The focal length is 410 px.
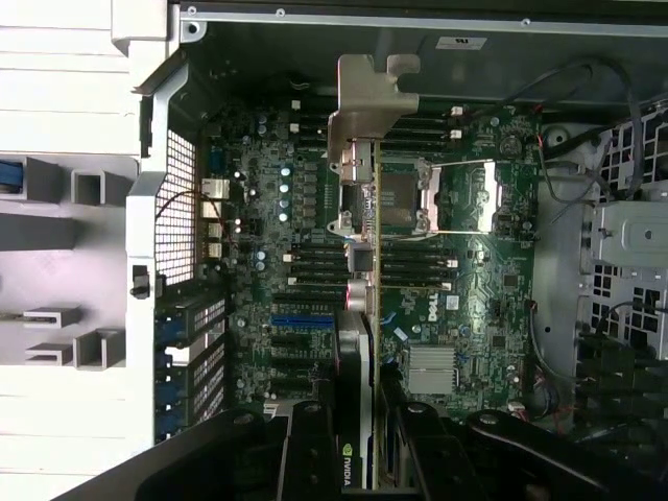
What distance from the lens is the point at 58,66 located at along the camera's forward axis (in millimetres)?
396

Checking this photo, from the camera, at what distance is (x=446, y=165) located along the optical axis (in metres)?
0.378

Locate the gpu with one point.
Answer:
[354, 313]

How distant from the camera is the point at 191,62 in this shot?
250 millimetres

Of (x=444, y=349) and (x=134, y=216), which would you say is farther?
(x=444, y=349)

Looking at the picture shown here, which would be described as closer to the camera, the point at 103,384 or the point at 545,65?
the point at 545,65

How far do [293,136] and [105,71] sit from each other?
19.8 cm

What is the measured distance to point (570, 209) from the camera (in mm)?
389

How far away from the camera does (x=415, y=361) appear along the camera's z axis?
1.257 feet

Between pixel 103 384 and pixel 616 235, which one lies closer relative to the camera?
pixel 616 235

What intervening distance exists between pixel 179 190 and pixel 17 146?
22.2 centimetres

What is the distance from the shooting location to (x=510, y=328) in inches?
15.25

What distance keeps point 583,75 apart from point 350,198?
20.3cm

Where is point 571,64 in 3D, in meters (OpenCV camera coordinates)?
(0.162, -0.130, 0.276)

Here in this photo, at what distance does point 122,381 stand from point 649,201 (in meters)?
0.486

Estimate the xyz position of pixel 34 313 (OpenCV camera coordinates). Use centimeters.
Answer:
(-27.7, 5.4, 37.8)

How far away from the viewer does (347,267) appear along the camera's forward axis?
38.1 cm

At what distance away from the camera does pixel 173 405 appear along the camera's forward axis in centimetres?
28.0
